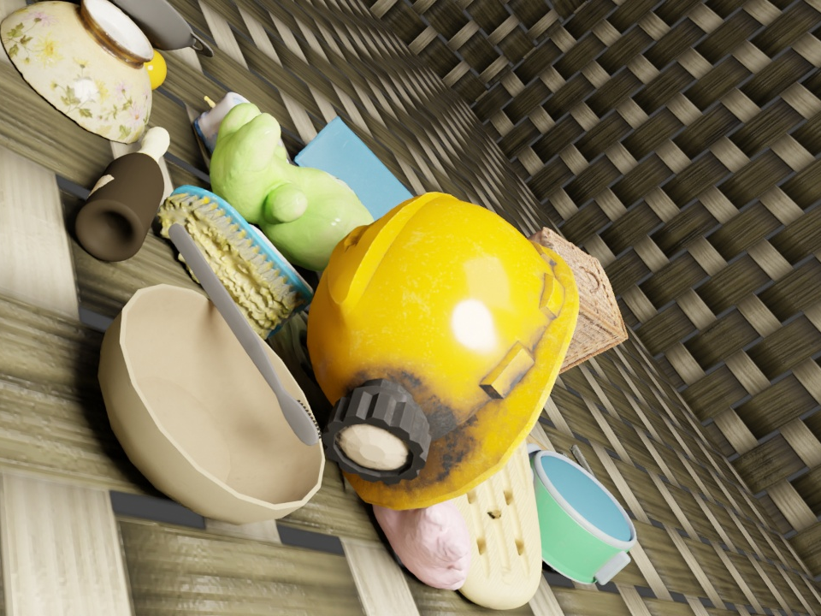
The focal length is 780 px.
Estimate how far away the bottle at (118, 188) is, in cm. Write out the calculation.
Edge pixels: (166, 130), (92, 255)
True span across the line of sight ~ 10.9 cm
Apparent span = sqrt((166 - 92)**2 + (255 - 130)**2) = 145 px
Distance from the camera = focal length * true span / apparent span = 780 * 10.9 / 145 = 58.6 cm
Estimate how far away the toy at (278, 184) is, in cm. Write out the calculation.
Edge pixels: (220, 123), (345, 237)
True span across the line of sight ~ 16.0 cm
Apparent span = sqrt((345 - 220)**2 + (237 - 123)**2) = 169 px
Distance from the camera = focal length * true span / apparent span = 780 * 16.0 / 169 = 73.8 cm
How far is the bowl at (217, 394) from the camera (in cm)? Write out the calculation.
Edge pixels: (123, 307), (284, 517)
True span across the line of sight ~ 15.3 cm
Apparent span = sqrt((284 - 123)**2 + (517 - 307)**2) = 265 px
Distance from the camera = focal length * true span / apparent span = 780 * 15.3 / 265 = 45.0 cm
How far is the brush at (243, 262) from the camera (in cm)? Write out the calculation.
Edge pixels: (172, 192), (292, 316)
True span across the line of sight ~ 13.6 cm
Apparent span = sqrt((292 - 172)**2 + (316 - 192)**2) = 173 px
Distance from the camera = focal length * true span / apparent span = 780 * 13.6 / 173 = 61.3 cm
